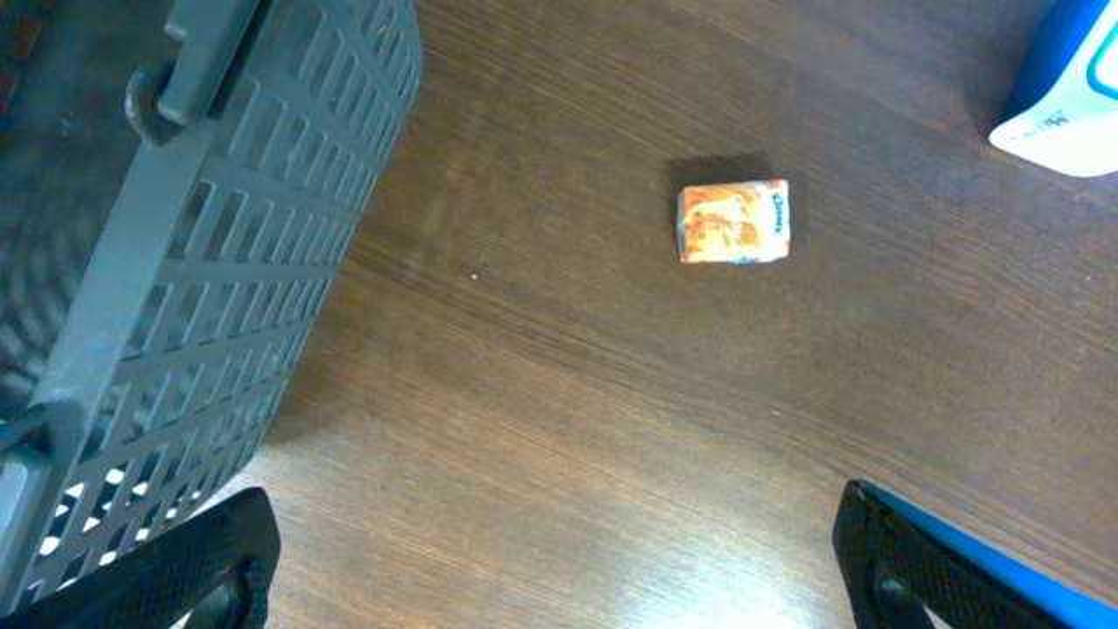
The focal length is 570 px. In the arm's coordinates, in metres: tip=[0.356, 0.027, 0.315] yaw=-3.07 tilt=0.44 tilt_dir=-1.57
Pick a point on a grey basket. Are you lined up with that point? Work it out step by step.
Grey basket: at (241, 200)
Spot straight below the gripper: (545, 356)
Error right in the image ≈ -0.117 m
Error up in the image ≈ 0.076 m
Image right, in the arm's axes = (cos(yaw), sin(yaw)) = (cos(-3.07), sin(-3.07)) = (-0.997, -0.072)
Image up, in the arm's axes = (-sin(yaw), cos(yaw)) = (0.072, -0.997)
Move = error right * image right + error up * image up = -0.117 * (-0.997, -0.072) + 0.076 * (0.072, -0.997) = (0.122, -0.067) m
New position = tip + move = (0.356, 0.027) + (0.122, -0.067) = (0.478, -0.040) m
Distance to move = sqrt(0.122^2 + (-0.067)^2) = 0.139 m
Lined up (within 0.02 m)? 0.139 >= 0.02, so no
